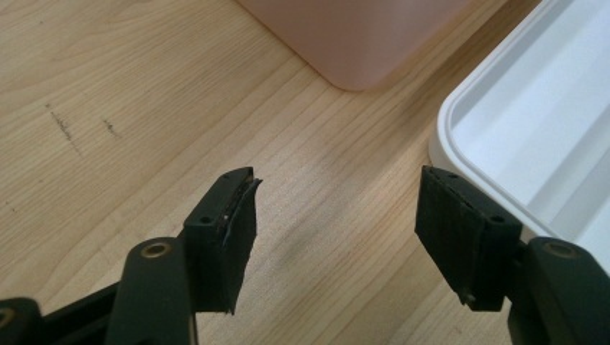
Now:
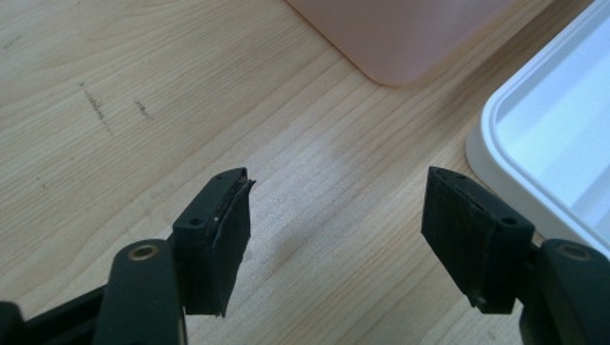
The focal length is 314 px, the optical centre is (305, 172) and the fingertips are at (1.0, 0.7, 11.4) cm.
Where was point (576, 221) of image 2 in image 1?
[532, 219]
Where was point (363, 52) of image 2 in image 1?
[323, 60]
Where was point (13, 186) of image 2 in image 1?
out of view
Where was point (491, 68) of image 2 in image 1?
[452, 67]
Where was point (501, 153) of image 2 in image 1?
[457, 154]
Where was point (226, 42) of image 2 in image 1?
[191, 55]
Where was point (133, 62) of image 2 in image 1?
[98, 81]
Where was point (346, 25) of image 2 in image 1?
[304, 34]
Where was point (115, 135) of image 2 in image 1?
[84, 155]
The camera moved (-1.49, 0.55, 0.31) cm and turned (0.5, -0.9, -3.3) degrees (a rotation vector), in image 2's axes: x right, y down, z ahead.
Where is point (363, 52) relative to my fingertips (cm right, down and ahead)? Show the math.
In image 1: (323, 60)
Lens distortion: small
With the camera's turn undone = (323, 60) rotated by (-0.5, 0.9, 3.3) degrees = (334, 64)
Shift in x = 334 - 363 = -29 px
Pixels from centre = 334 - 305 = 29 px
Depth = (focal length * move right - pixels from centre * move ahead) / shift = (314 * (-1.49) - 29 * 0.31) / (-29) = (-467.86 - 8.99) / (-29) = -476.85 / (-29) = 16.4 cm
Right of the camera = (x - centre x) * depth / focal length = (363 - 305) * 16.4 / 314 = 3.0 cm
Down from the camera = (y - centre y) * depth / focal length = (52 - 172) * 16.4 / 314 = -6.3 cm
Offset = (right, down, depth) - fingertips = (3.0, -6.3, 16.4) - (1.0, 0.7, 11.4) = (2.0, -7.0, 5.0) cm
Between the fingers? no
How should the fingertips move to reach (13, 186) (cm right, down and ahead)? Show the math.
In image 1: out of view, so can't triangulate
Estimated depth: about 16.3 cm
Right of the camera = (x - centre x) * depth / focal length = (13 - 305) * 16.3 / 314 = -15.2 cm
Down from the camera = (y - centre y) * depth / focal length = (186 - 172) * 16.3 / 314 = 0.7 cm
Offset = (right, down, depth) - fingertips = (-15.2, 0.7, 16.3) - (1.0, 0.7, 11.4) = (-16.2, 0.0, 4.9) cm
Between the fingers? no
